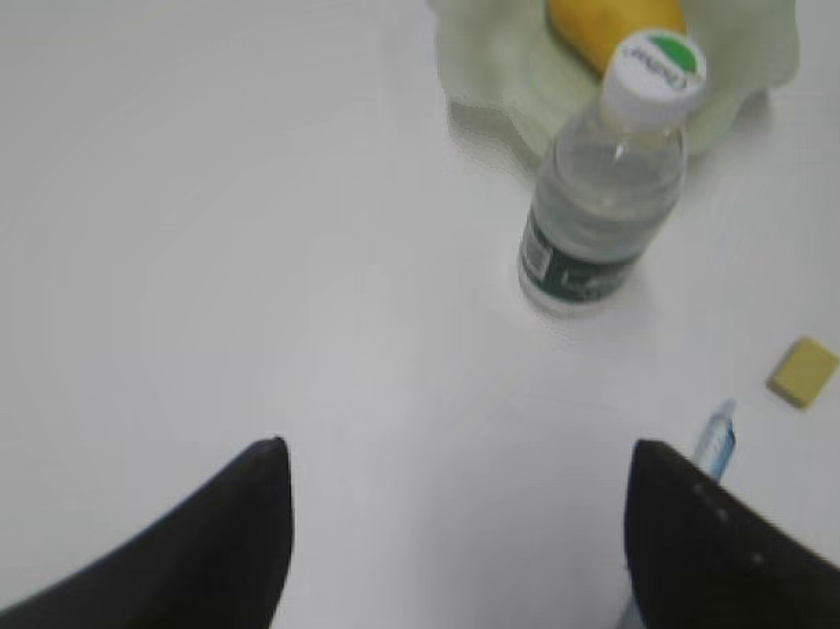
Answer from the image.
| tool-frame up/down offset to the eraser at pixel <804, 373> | down: 8.3 centimeters |
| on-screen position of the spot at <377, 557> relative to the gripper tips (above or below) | below |
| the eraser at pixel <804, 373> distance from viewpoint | 34.7 centimeters |
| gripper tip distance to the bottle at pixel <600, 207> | 17.6 centimeters |
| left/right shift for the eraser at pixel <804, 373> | right: 18.0 centimeters |
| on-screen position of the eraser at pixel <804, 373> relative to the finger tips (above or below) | above |
